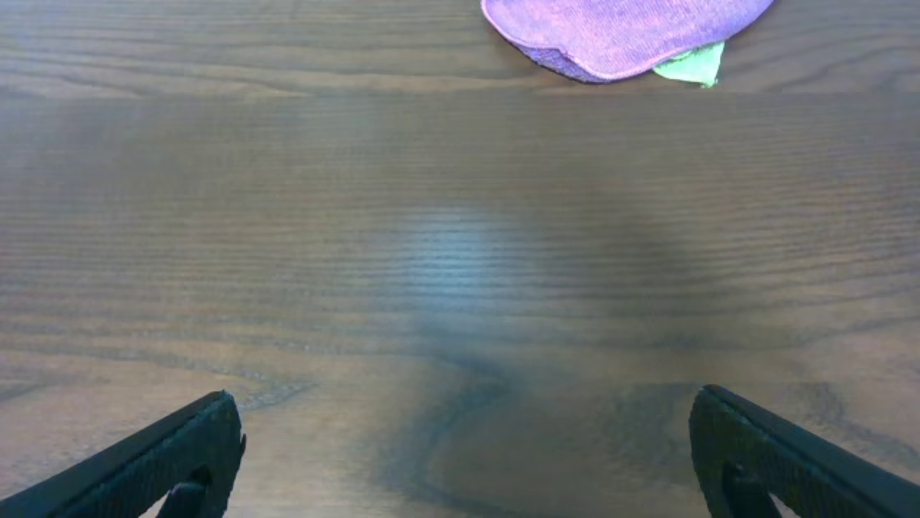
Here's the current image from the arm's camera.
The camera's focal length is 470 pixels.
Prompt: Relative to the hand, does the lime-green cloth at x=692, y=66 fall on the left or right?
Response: right

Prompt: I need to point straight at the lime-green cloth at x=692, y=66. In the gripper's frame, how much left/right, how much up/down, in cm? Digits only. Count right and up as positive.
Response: 14.8, 5.9

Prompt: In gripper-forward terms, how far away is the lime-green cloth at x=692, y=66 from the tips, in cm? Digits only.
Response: 24.6

